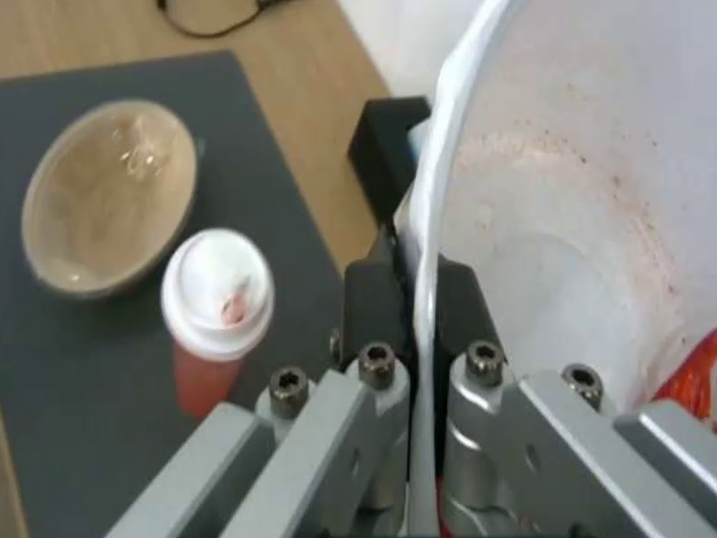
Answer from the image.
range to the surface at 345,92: 0.811 m.
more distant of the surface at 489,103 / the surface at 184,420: The surface at 184,420.
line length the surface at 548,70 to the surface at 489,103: 0.027 m.
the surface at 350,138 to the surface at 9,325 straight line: 0.515 m.
